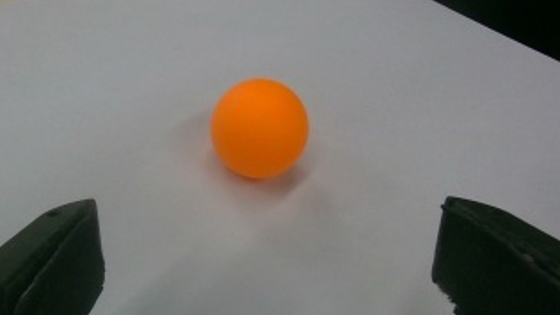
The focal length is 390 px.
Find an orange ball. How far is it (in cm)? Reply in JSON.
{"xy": [258, 121], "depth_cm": 14.2}
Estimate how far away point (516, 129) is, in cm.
22.3
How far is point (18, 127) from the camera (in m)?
0.17
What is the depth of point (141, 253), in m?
0.14
